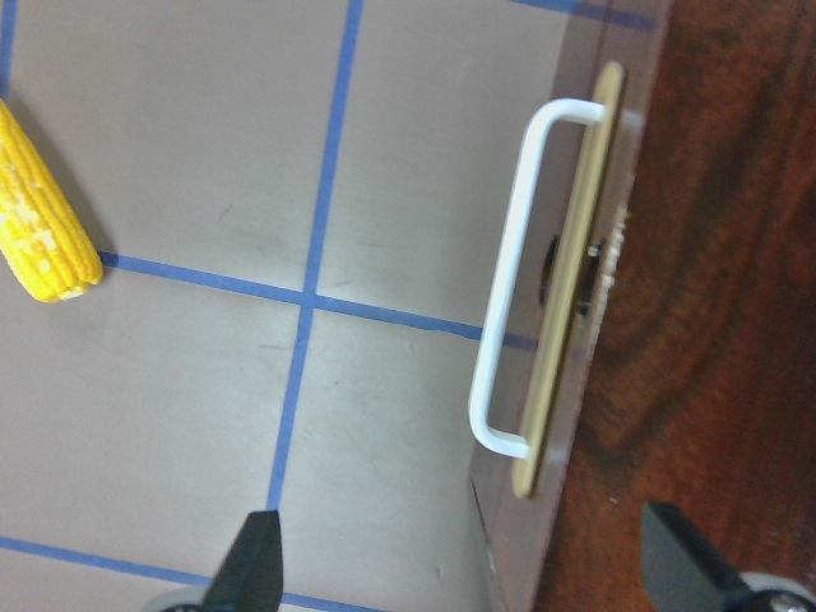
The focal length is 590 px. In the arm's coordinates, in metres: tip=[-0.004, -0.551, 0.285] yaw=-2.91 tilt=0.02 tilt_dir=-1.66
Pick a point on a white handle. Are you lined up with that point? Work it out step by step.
White handle: at (510, 282)
Where the gripper would land: (428, 349)
Offset right in the picture ≈ 0.037 m
Offset up in the picture ≈ 0.058 m
Picture right, in the arm's axes = (cos(yaw), sin(yaw)) = (cos(-2.91), sin(-2.91)) = (-0.973, -0.230)
Picture up, in the arm's axes = (-sin(yaw), cos(yaw)) = (0.230, -0.973)
Move = offset right · picture right + offset up · picture up = 0.037 · (-0.973, -0.230) + 0.058 · (0.230, -0.973) = (-0.023, -0.065) m
Goal = tip + move = (-0.004, -0.551) + (-0.023, -0.065) = (-0.027, -0.616) m
Length of the move = √((-0.023)² + (-0.065)²) = 0.069 m
Lined up (within 0.02 m)? 0.069 ≥ 0.02, so no
